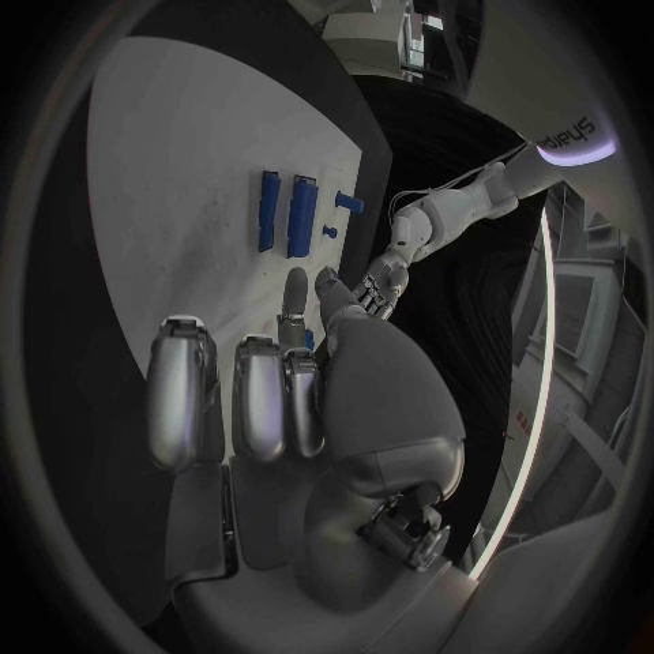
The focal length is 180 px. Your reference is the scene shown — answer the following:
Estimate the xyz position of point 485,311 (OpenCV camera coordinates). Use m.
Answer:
(1.072, -0.079, 0.921)

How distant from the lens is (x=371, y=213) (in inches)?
21.23

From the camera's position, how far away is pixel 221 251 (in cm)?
12.7

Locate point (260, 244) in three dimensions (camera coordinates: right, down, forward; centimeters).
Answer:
(-5.6, -6.0, 15.6)

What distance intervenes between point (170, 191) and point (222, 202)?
41 mm

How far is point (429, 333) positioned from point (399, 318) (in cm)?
20.7

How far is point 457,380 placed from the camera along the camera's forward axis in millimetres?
998

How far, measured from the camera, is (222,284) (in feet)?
0.464

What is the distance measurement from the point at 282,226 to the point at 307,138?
9.0 cm

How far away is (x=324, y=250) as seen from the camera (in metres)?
0.300

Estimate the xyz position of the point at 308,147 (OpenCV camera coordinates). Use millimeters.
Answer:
(-15, -159, 168)

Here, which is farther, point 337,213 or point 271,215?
point 337,213

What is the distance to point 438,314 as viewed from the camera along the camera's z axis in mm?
979

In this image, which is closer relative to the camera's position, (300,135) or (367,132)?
(300,135)

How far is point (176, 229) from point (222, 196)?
0.128 ft

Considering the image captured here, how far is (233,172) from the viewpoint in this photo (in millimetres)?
107

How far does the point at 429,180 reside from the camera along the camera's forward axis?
1.014 metres

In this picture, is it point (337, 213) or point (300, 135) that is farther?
point (337, 213)

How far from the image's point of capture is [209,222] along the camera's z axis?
0.107 metres

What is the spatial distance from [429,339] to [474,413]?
528mm

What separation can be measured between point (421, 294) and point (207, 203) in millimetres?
1108

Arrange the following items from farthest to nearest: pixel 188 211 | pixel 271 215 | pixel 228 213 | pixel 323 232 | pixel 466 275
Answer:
pixel 466 275 > pixel 323 232 > pixel 271 215 > pixel 228 213 > pixel 188 211

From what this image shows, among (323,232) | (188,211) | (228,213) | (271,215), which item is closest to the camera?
(188,211)
